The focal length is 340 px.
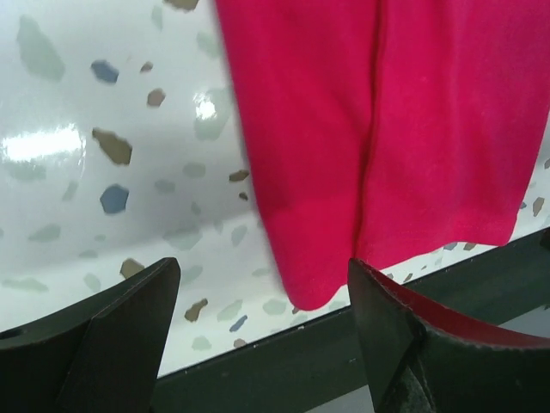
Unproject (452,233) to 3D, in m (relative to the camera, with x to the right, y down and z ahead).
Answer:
(0.127, 0.018, 0.245)

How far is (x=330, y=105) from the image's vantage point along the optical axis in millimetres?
170

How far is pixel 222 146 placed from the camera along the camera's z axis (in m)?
0.16

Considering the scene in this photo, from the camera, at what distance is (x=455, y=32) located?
173 millimetres

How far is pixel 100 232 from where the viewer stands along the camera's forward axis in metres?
0.16

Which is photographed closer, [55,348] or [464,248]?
[55,348]

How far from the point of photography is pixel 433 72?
0.588ft

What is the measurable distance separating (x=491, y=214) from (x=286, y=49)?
195mm

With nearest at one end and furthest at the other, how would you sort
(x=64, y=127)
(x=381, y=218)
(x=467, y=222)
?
(x=64, y=127), (x=381, y=218), (x=467, y=222)

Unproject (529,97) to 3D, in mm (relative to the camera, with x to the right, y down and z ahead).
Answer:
(160, -72, 212)

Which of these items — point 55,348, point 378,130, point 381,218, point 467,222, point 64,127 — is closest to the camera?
point 55,348

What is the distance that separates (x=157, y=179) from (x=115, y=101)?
0.04 m

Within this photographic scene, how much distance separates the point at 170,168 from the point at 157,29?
5.9 centimetres

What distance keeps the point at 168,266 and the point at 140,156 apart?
5.4 cm

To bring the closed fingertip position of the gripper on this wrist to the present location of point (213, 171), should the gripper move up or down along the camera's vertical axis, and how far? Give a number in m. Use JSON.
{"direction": "up", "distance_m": 0.043}

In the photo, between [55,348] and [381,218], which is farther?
[381,218]

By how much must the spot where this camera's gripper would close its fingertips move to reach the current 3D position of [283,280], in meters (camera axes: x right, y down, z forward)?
(0.010, 0.020, 0.064)

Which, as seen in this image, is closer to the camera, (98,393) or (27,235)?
(98,393)

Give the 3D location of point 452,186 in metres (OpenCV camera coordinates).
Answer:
(0.115, -0.015, 0.222)

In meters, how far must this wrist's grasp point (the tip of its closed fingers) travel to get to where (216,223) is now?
0.05

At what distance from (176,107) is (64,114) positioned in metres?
0.04

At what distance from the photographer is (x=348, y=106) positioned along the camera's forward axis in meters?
0.17

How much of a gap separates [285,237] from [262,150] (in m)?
0.06

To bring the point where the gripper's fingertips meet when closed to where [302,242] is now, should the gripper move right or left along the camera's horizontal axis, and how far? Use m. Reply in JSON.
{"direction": "right", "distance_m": 0.022}

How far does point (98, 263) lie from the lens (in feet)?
0.56

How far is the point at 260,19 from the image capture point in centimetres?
14.0

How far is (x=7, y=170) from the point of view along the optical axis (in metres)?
0.14
